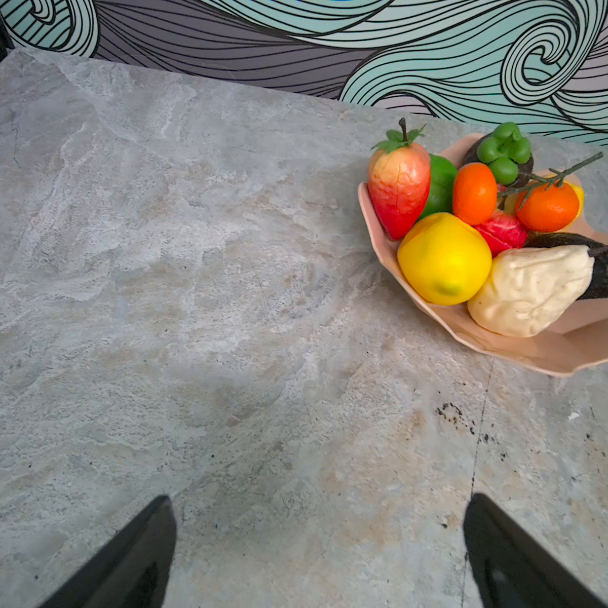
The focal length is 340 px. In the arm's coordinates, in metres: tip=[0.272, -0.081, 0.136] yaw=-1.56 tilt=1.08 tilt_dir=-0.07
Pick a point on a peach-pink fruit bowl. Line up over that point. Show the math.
Peach-pink fruit bowl: pixel (578, 353)
Spot straight below the gripper: (280, 541)
Offset right in the image ≈ 0.213 m
Offset up in the image ≈ 0.110 m
Image right, in the arm's axes = (cos(yaw), sin(yaw)) = (cos(-1.56), sin(-1.56)) = (0.011, -1.000)
Image up, in the arm's axes = (-sin(yaw), cos(yaw)) = (1.000, 0.011)
Move = offset right × image right + offset up × image up = 0.213 × (0.011, -1.000) + 0.110 × (1.000, 0.011) = (0.112, -0.212) m
Target = tip + move = (0.272, -0.081) + (0.112, -0.212) = (0.384, -0.293) m
Length of the move = √(0.112² + (-0.212)²) = 0.240 m
Lined up already (within 0.02 m)? 0.240 ≥ 0.02, so no
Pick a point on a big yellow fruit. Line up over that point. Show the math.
Big yellow fruit: pixel (444, 257)
Spot straight below the gripper: (280, 541)
Offset right in the image ≈ 0.103 m
Offset up in the image ≈ 0.158 m
Image right, in the arm's axes = (cos(yaw), sin(yaw)) = (cos(-1.56), sin(-1.56)) = (0.011, -1.000)
Image up, in the arm's axes = (-sin(yaw), cos(yaw)) = (1.000, 0.011)
Move = offset right × image right + offset up × image up = 0.103 × (0.011, -1.000) + 0.158 × (1.000, 0.011) = (0.159, -0.101) m
Target = tip + move = (0.272, -0.081) + (0.159, -0.101) = (0.431, -0.182) m
Length of the move = √(0.159² + (-0.101)²) = 0.188 m
Lined up already (within 0.02 m)? 0.188 ≥ 0.02, so no
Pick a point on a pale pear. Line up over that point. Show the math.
Pale pear: pixel (525, 290)
Spot straight below the gripper: (280, 541)
Offset right in the image ≈ 0.166 m
Offset up in the image ≈ 0.142 m
Image right, in the arm's axes = (cos(yaw), sin(yaw)) = (cos(-1.56), sin(-1.56)) = (0.011, -1.000)
Image up, in the arm's axes = (-sin(yaw), cos(yaw)) = (1.000, 0.011)
Move = offset right × image right + offset up × image up = 0.166 × (0.011, -1.000) + 0.142 × (1.000, 0.011) = (0.144, -0.164) m
Target = tip + move = (0.272, -0.081) + (0.144, -0.164) = (0.416, -0.245) m
Length of the move = √(0.144² + (-0.164)²) = 0.218 m
Lined up already (within 0.02 m)? 0.218 ≥ 0.02, so no
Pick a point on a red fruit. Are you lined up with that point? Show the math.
Red fruit: pixel (500, 234)
Spot straight below the gripper: (280, 541)
Offset right in the image ≈ 0.167 m
Offset up in the image ≈ 0.201 m
Image right, in the arm's axes = (cos(yaw), sin(yaw)) = (cos(-1.56), sin(-1.56)) = (0.011, -1.000)
Image up, in the arm's axes = (-sin(yaw), cos(yaw)) = (1.000, 0.011)
Move = offset right × image right + offset up × image up = 0.167 × (0.011, -1.000) + 0.201 × (1.000, 0.011) = (0.203, -0.165) m
Target = tip + move = (0.272, -0.081) + (0.203, -0.165) = (0.475, -0.246) m
Length of the move = √(0.203² + (-0.165)²) = 0.262 m
Lined up (within 0.02 m)? 0.262 ≥ 0.02, so no
